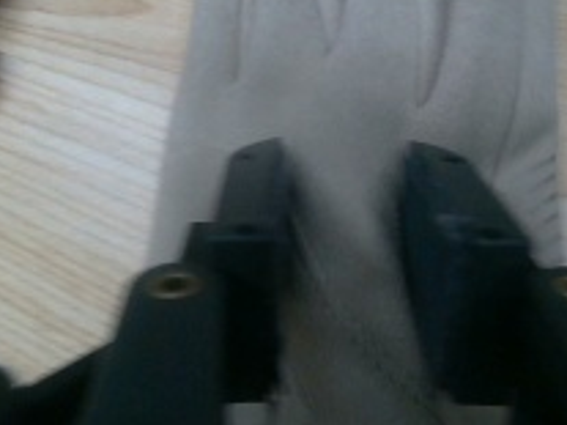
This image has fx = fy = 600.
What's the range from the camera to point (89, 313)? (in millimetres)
113 mm
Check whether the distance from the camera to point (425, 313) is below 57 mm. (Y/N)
N
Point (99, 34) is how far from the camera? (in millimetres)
142 mm
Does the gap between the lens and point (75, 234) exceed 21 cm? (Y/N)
N
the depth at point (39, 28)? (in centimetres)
14.4 cm
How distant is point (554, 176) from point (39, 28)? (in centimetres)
12.2 cm
